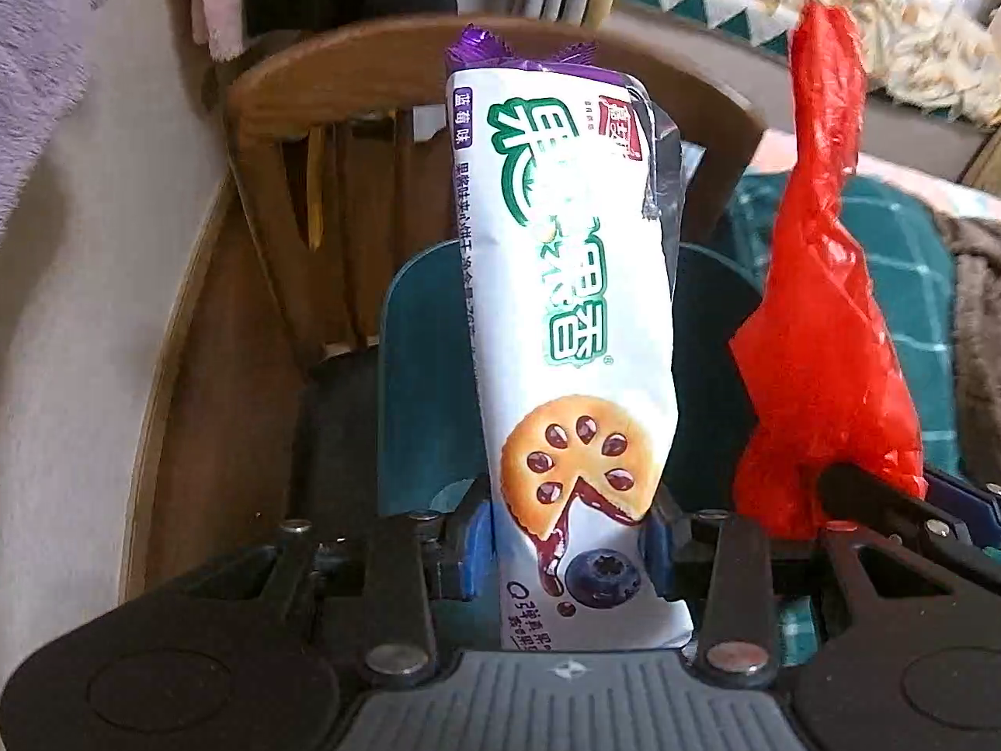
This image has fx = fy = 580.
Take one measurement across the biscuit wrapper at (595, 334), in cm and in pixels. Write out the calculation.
Real size ~ 4.3 cm
Edge pixels: (472, 346), (672, 327)
Size in pixels = sqrt((672 - 472)**2 + (346 - 327)**2) = 201 px
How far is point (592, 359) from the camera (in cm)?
11.9
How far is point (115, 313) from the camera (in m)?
0.692
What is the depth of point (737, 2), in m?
1.227
